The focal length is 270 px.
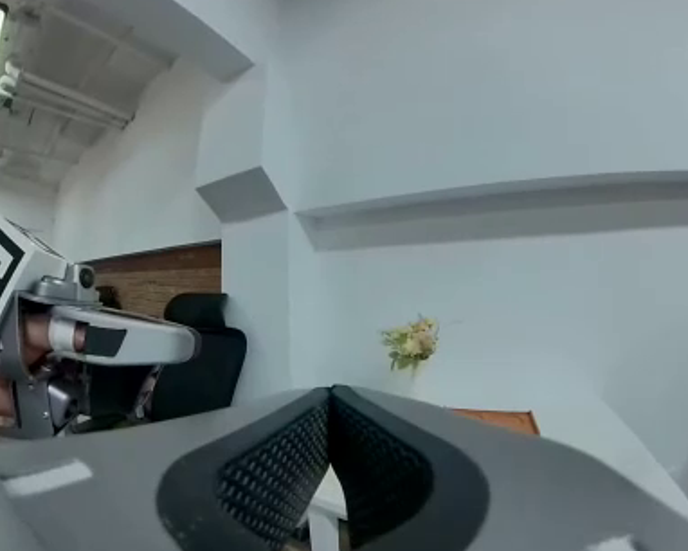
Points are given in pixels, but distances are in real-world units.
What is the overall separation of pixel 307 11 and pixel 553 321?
1.81 meters

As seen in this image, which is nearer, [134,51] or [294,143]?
[294,143]

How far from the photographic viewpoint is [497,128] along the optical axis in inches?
28.71

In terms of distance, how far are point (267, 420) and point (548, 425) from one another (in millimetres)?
1136

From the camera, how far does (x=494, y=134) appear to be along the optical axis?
73.5cm

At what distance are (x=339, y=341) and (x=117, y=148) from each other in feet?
9.60

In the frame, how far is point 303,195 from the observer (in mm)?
1031

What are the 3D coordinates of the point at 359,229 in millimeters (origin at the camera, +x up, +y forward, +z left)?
(189, 1105, -64)

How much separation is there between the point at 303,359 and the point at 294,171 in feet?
2.51

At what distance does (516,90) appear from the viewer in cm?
69.5

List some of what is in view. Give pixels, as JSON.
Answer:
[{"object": "box", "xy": [496, 418]}]

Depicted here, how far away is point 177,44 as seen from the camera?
2.604ft

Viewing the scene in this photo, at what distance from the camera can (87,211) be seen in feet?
7.99

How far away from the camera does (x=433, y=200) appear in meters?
0.94

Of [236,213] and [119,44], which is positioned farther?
[119,44]

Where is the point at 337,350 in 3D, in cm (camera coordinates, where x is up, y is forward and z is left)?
(-31.9, 114.0, 2.6)

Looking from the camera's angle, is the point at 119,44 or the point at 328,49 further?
the point at 119,44

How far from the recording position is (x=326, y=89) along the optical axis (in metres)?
0.99
